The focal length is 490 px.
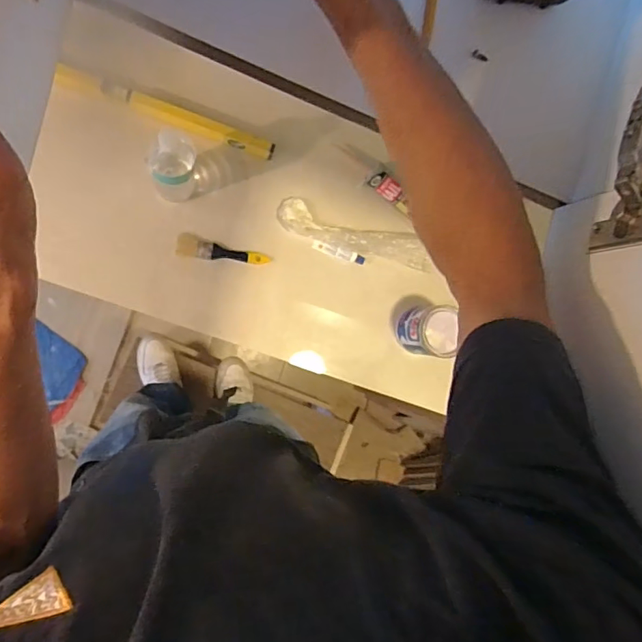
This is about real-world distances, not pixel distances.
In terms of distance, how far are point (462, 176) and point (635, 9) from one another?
281 mm

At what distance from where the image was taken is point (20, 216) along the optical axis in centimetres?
24.5

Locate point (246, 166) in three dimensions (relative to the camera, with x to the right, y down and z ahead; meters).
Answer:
(-0.152, -0.311, 0.976)

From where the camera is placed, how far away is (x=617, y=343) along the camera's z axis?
34.3 centimetres

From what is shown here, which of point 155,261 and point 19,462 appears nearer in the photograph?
point 19,462

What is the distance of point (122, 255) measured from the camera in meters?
0.95

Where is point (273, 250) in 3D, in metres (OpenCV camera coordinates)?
(-0.098, -0.145, 0.994)

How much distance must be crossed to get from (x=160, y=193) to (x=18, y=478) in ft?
2.37

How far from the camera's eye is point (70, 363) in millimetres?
1676

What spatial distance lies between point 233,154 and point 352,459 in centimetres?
145.5

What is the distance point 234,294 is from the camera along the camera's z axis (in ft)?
3.25

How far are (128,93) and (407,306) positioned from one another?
2.217 ft

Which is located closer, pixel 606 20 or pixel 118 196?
pixel 606 20

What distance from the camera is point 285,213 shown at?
98.5 centimetres

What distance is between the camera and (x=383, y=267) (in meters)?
1.02

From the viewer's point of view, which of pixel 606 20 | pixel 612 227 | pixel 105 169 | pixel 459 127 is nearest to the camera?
pixel 459 127

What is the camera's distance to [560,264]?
0.41 meters

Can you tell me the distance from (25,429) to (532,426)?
31.2 cm

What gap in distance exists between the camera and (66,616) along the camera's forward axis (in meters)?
0.21

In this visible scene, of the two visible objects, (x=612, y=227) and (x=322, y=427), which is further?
(x=322, y=427)

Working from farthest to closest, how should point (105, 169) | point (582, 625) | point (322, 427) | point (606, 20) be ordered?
point (322, 427) → point (105, 169) → point (606, 20) → point (582, 625)

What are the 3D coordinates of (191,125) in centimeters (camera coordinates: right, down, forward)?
(-24.6, -37.2, 91.1)

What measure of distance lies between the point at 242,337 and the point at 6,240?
0.78m
